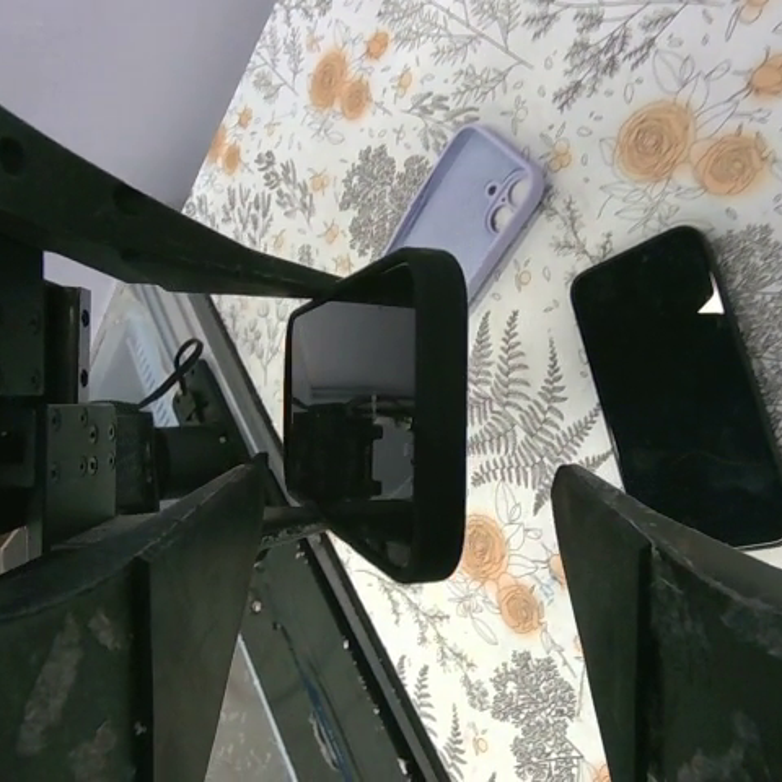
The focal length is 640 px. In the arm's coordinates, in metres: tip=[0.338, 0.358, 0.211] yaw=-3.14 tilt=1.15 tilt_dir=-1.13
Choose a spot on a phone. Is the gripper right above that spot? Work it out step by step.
Phone: pixel (685, 414)
Going straight down, the gripper lands at: (402, 480)
Gap right in the image ≈ -0.004 m
Gap up in the image ≈ 0.025 m
Image right, in the arm's axes = (cos(yaw), sin(yaw)) = (cos(-3.14), sin(-3.14)) = (-1.000, -0.002)
Image up, in the arm's axes = (-sin(yaw), cos(yaw)) = (0.002, -1.000)
Move = gap right × image right + gap up × image up = -0.004 × (-1.000, -0.002) + 0.025 × (0.002, -1.000) = (0.004, -0.025) m
New position = tip + move = (0.338, 0.358) + (0.004, -0.025) = (0.342, 0.333) m
Length of the move = √(0.004² + (-0.025)²) = 0.025 m
Lined up (within 0.02 m)? 0.025 ≥ 0.02, so no
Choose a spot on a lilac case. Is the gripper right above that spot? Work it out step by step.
Lilac case: pixel (478, 199)
Going straight down, the gripper lands at: (402, 480)
Gap right in the image ≈ -0.120 m, ignoring height (the point only appears right of the landing spot because of the viewpoint)
Gap up in the image ≈ 0.161 m
Image right, in the arm's axes = (cos(yaw), sin(yaw)) = (cos(-3.14), sin(-3.14)) = (-1.000, -0.002)
Image up, in the arm's axes = (-sin(yaw), cos(yaw)) = (0.002, -1.000)
Move = gap right × image right + gap up × image up = -0.120 × (-1.000, -0.002) + 0.161 × (0.002, -1.000) = (0.120, -0.161) m
New position = tip + move = (0.338, 0.358) + (0.120, -0.161) = (0.458, 0.197) m
Length of the move = √(0.120² + (-0.161)²) = 0.201 m
Lined up (within 0.02 m)? 0.201 ≥ 0.02, so no
